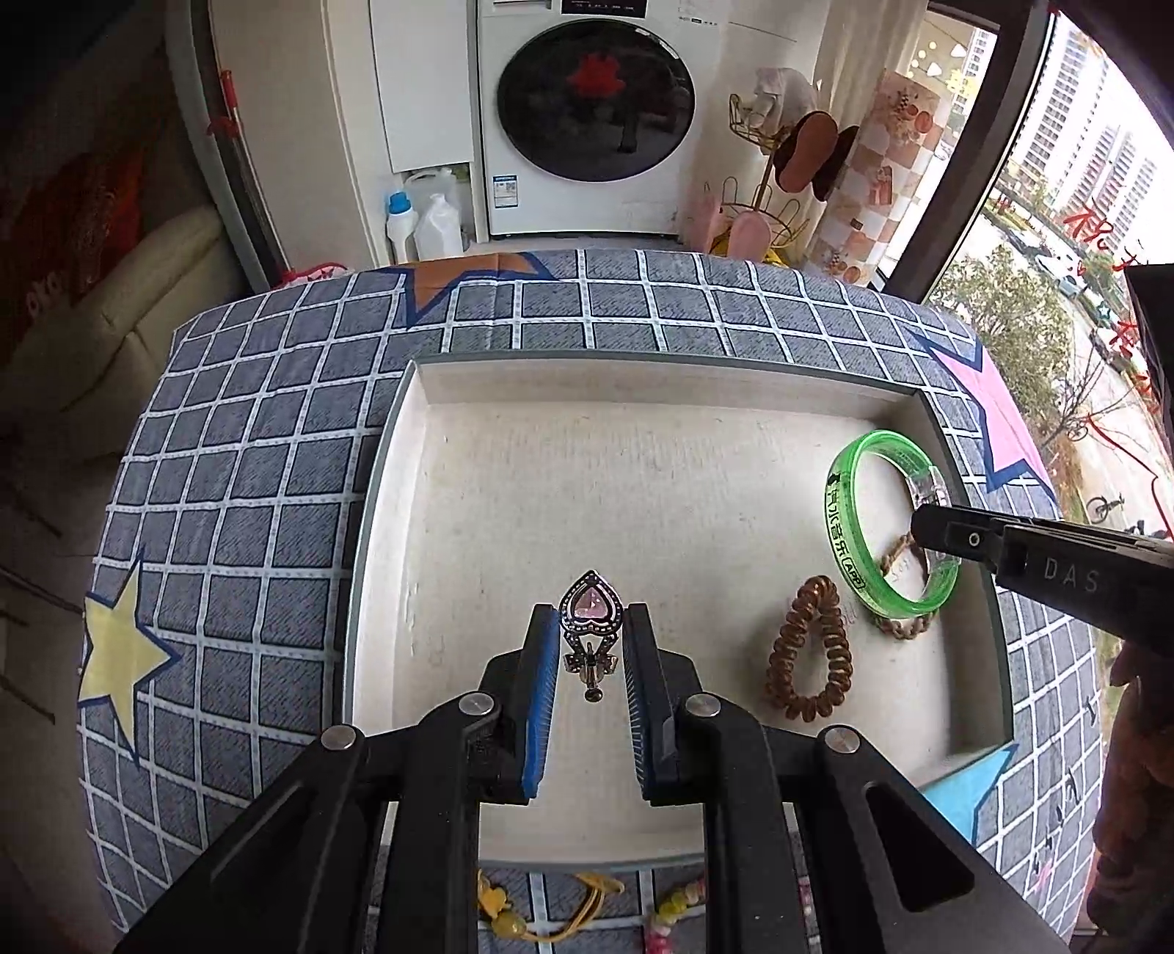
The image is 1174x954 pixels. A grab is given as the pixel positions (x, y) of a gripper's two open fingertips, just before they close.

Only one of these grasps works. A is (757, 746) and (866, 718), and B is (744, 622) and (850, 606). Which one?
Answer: B

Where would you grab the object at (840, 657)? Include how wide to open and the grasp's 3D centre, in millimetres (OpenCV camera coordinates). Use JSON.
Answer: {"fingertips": [[740, 657], [858, 647]], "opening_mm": 59, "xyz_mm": [90, 64, 170]}

